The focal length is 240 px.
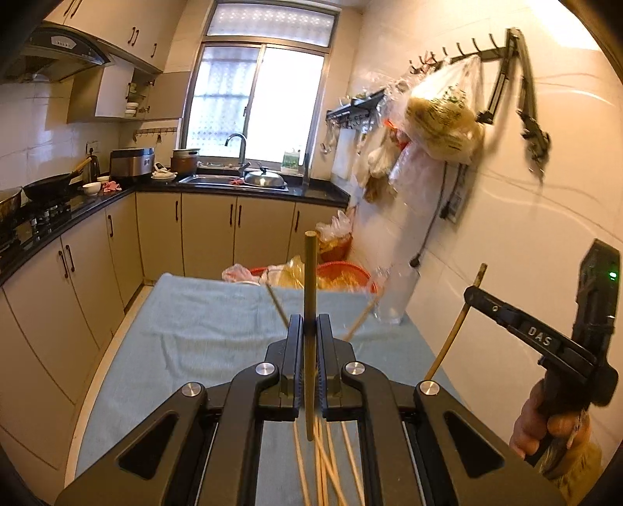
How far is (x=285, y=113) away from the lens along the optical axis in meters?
1.74

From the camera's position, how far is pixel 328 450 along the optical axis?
279mm

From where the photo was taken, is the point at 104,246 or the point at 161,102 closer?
the point at 104,246

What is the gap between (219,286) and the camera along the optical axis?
1.991 ft

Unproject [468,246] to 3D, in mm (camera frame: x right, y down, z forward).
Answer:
(447, -37, 571)

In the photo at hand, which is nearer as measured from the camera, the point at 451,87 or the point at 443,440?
the point at 443,440

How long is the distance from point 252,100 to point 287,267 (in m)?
1.56

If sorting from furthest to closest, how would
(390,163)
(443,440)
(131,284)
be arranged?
(131,284) → (390,163) → (443,440)

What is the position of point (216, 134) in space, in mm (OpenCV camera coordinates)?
(-801, -1075, 1748)

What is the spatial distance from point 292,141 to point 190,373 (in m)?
1.94

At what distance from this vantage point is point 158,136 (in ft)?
4.93

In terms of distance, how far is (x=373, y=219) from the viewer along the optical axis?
1.17 m

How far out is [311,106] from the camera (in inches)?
68.89

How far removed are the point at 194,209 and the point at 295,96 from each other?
1.26 meters

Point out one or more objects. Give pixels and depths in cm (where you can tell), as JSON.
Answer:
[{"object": "wooden chopstick", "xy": [310, 280]}, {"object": "clear glass mug", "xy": [393, 296]}, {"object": "blue-grey cloth", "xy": [194, 323], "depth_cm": 46.7}]

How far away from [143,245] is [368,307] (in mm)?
1553

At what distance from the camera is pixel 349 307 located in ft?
2.09

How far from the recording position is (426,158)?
2.186ft
